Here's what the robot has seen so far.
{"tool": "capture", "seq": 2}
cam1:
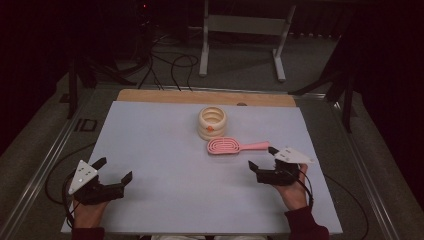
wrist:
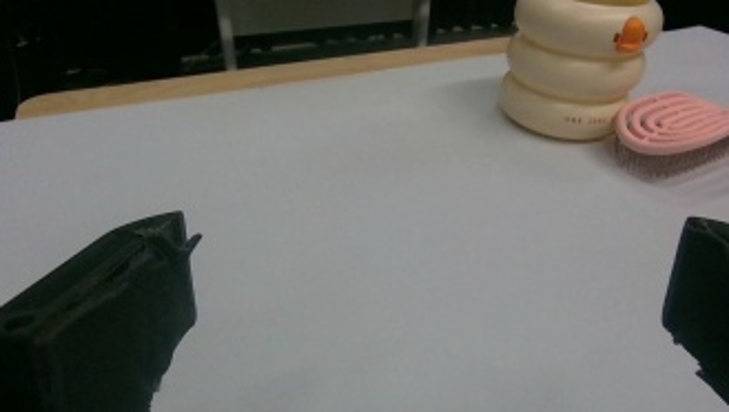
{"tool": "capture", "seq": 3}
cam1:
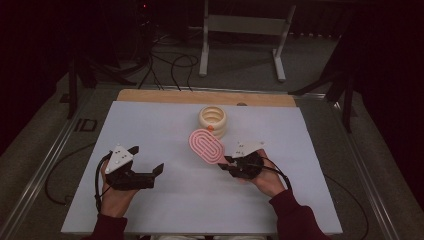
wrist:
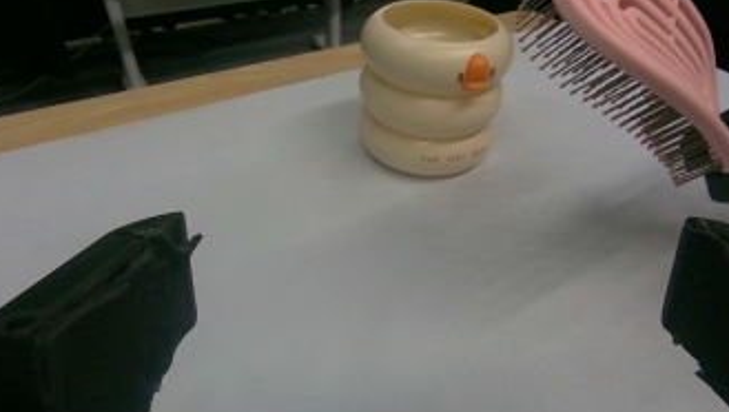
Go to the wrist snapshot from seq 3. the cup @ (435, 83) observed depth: 29.6 cm
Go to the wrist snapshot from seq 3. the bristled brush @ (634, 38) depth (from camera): 16.5 cm
